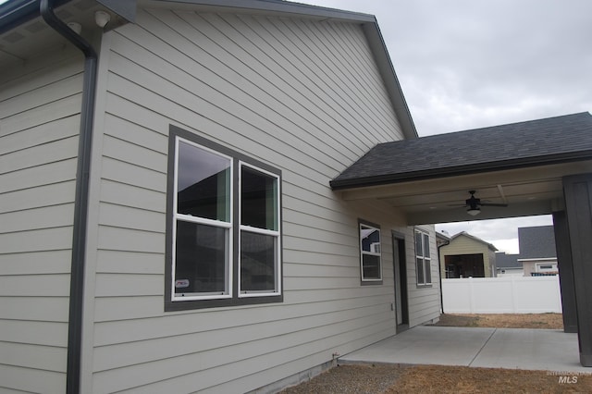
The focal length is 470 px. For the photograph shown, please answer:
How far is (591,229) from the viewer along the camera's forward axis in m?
6.15

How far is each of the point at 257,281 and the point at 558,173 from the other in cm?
431

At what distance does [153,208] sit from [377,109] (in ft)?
26.1

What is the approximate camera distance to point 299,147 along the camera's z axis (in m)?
6.58

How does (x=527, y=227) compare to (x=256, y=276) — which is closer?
(x=256, y=276)

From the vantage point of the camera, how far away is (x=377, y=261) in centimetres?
938

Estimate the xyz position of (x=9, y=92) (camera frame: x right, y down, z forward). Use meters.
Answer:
(-2.52, -0.92, 4.14)

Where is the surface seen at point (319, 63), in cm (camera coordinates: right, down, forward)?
(39, -222, 778)

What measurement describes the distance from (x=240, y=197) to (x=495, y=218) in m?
7.60

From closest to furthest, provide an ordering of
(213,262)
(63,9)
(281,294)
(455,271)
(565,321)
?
(63,9)
(213,262)
(281,294)
(565,321)
(455,271)

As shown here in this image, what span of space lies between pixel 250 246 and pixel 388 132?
747cm

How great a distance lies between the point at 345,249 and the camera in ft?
25.4

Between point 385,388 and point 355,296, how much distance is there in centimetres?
258

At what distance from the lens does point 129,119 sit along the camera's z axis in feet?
12.3

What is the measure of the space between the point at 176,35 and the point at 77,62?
111cm

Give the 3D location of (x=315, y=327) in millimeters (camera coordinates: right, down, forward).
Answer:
(274, 1802, 6457)

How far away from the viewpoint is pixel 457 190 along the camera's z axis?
743 centimetres

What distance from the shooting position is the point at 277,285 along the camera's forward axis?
5629mm

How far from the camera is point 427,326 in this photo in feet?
39.3

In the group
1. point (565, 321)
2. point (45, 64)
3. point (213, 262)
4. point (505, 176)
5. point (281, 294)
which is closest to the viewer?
point (45, 64)

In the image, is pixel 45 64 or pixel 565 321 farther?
pixel 565 321

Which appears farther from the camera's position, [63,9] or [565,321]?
[565,321]

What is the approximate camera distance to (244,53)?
557 cm
